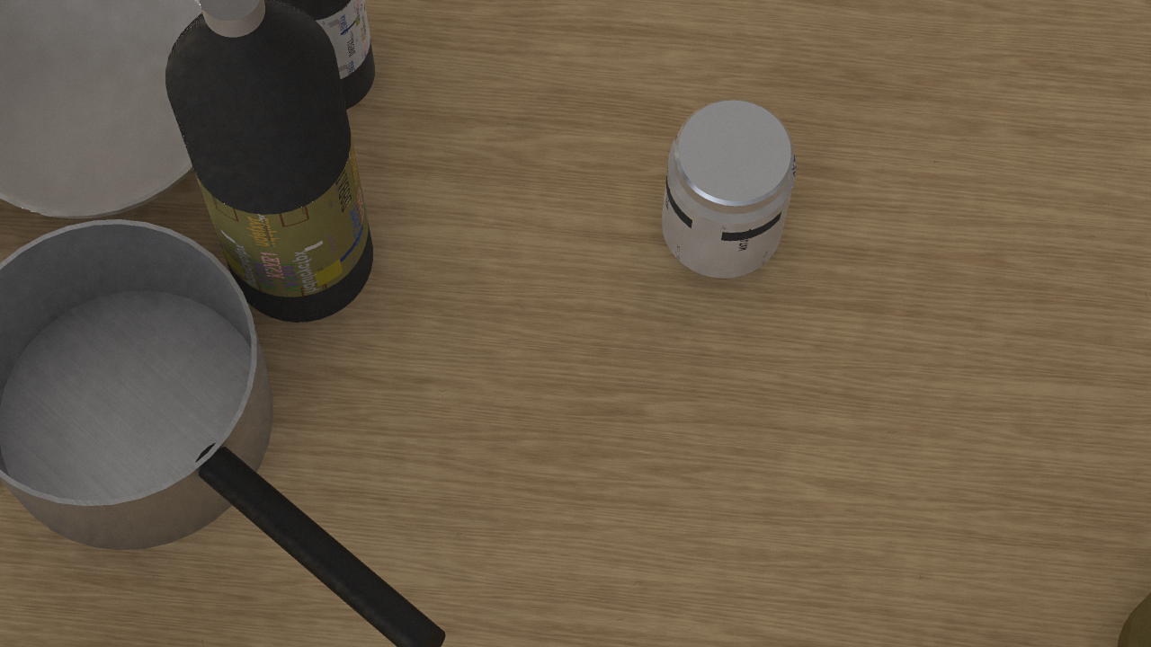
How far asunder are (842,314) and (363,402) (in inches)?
11.57

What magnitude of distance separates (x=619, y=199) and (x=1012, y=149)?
9.82 inches

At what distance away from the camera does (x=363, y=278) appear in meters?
1.292

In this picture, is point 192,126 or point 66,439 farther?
point 66,439

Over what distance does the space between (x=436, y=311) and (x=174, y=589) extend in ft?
0.746

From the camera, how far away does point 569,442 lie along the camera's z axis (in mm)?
1265

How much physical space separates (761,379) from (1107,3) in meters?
0.349

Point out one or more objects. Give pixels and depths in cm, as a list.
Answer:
- bowl (89, 104): 134.1 cm
- pot (147, 401): 126.8 cm

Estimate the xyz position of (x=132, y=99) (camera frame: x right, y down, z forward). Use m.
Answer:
(-0.279, -0.141, 1.343)

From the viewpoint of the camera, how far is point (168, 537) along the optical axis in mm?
1230

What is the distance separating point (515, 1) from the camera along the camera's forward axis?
4.517 feet

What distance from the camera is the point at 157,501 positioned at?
3.827 ft

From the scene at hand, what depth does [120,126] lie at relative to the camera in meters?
1.336

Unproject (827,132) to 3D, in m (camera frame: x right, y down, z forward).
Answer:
(0.159, -0.120, 1.343)

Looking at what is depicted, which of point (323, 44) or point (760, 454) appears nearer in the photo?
point (323, 44)

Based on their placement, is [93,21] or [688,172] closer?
[688,172]

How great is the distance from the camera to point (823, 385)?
1.280 meters

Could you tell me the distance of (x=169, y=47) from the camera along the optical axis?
1.340 metres
